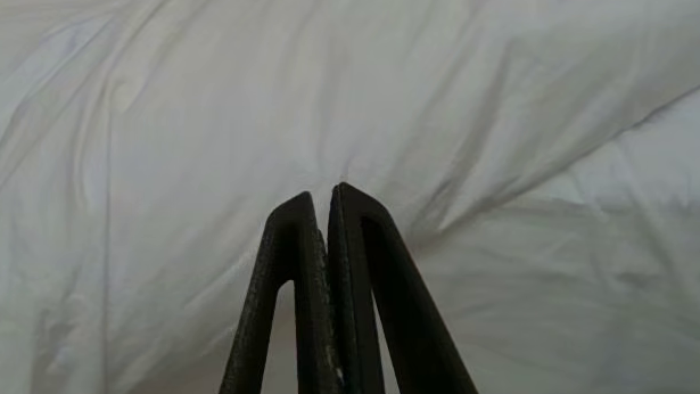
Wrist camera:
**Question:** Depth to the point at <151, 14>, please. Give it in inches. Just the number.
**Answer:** 21

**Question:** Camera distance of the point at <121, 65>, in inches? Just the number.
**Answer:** 19

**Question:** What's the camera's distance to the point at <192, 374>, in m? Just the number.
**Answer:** 0.52

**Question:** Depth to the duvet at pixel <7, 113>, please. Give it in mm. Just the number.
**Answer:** 468

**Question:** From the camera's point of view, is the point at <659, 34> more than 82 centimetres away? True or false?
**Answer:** False.

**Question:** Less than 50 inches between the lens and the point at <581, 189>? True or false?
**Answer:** True.

